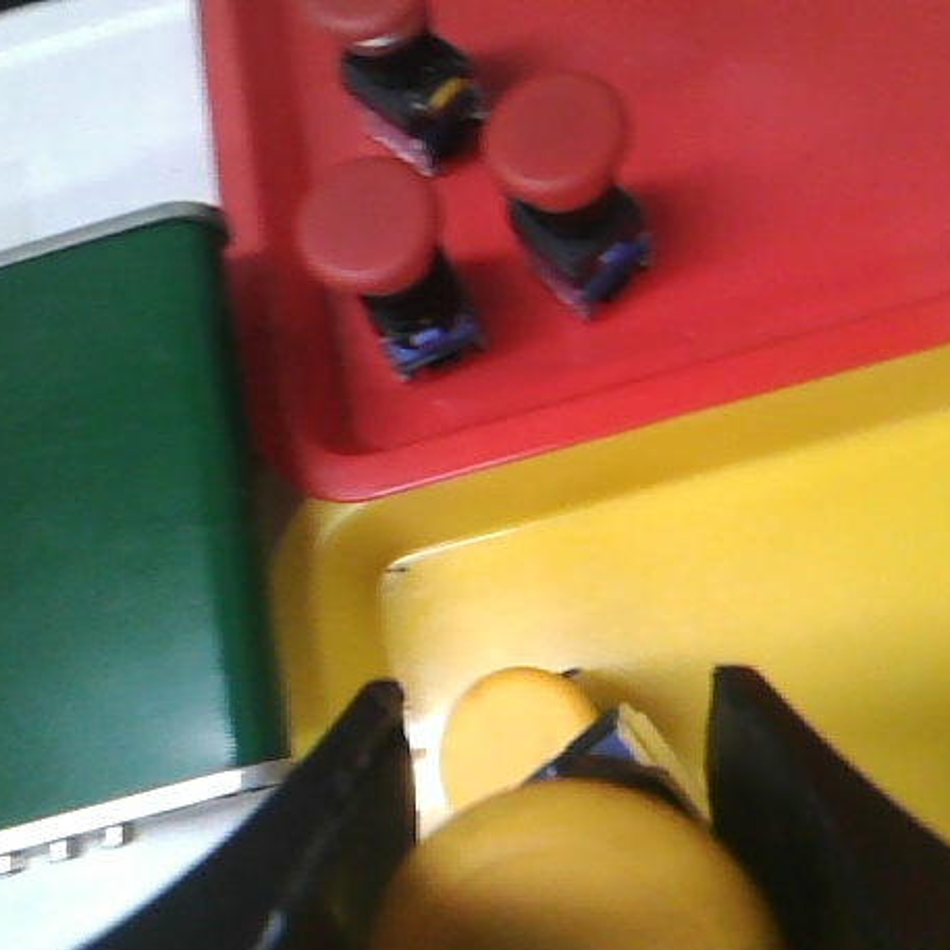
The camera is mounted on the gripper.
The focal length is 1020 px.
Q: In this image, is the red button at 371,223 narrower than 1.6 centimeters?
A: nope
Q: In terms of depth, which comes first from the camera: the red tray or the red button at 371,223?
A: red button
